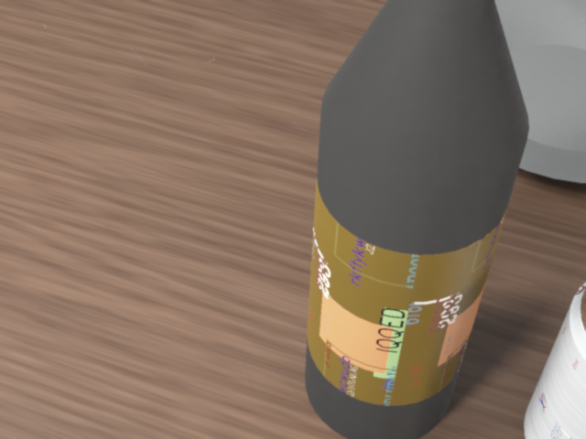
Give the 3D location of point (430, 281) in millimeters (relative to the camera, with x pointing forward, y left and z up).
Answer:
(358, -53, -24)

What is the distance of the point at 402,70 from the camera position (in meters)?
0.304

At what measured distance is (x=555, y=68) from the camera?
2.115 ft

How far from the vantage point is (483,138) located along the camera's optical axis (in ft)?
1.031

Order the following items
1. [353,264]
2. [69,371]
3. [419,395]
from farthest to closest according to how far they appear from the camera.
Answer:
1. [69,371]
2. [419,395]
3. [353,264]

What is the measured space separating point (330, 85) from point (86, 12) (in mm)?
388

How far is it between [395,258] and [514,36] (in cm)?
36.4

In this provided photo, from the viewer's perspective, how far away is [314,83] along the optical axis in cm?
63.4

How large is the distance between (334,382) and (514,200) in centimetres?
19.8

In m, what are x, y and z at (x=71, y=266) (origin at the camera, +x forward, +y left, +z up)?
(0.527, 0.125, -0.027)

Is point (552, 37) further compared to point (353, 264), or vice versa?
point (552, 37)

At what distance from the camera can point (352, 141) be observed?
323 mm

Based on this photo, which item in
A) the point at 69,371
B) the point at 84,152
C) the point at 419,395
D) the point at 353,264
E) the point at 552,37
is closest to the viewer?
the point at 353,264

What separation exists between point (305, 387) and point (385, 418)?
0.185 feet

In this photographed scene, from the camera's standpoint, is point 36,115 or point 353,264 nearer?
point 353,264

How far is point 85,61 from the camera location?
644 millimetres

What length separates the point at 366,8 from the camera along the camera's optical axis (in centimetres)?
69.1

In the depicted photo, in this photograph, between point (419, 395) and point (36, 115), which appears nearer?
point (419, 395)

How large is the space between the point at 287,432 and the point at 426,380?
84 millimetres

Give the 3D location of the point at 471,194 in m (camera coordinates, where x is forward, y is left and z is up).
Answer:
(0.324, -0.062, 0.009)

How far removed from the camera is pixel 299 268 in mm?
530

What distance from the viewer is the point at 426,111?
12.06 inches

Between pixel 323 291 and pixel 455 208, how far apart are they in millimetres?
87
